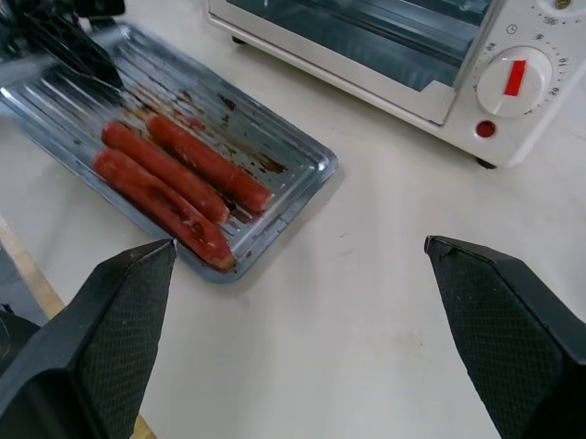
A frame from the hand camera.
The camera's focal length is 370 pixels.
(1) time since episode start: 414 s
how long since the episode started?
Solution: 414 s
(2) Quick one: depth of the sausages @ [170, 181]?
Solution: approximately 23.8cm
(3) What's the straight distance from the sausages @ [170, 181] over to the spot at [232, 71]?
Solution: approximately 18.1cm
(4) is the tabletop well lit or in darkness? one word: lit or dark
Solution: lit
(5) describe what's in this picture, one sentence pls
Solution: A metal tray holding three reddish sausages sits on a white table near a white toaster oven, with dark gripper fingers at the bottom edges of the view.
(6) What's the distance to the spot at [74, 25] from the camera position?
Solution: approximately 28.6cm
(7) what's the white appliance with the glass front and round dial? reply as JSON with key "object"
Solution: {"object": "toaster oven"}
